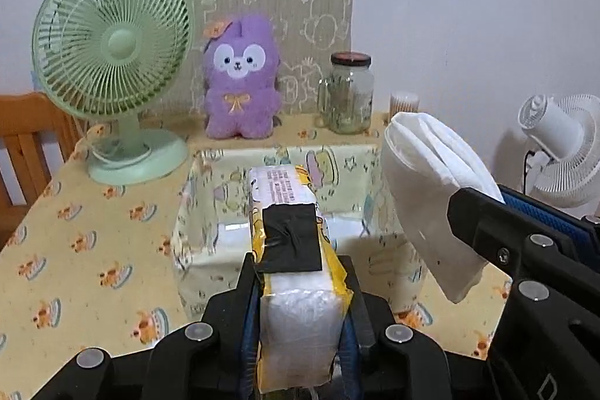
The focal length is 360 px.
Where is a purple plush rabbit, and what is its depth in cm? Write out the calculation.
Location: (243, 59)
Opposite edges: (206, 79), (276, 76)
Apparent span = √((276 − 206)² + (79 − 76)²) = 70 px
True span ≈ 12.4 cm
Depth = focal length × true span ÷ apparent span = 360 × 12.4 ÷ 70 = 63.8 cm
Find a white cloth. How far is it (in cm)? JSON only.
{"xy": [427, 161], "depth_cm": 13.0}
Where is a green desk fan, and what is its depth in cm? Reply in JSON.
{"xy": [113, 27], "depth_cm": 35.4}
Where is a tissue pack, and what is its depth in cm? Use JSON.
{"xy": [304, 301], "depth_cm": 8.5}
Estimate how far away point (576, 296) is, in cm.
6.0
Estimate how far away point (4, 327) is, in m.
0.247
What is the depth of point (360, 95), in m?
0.621
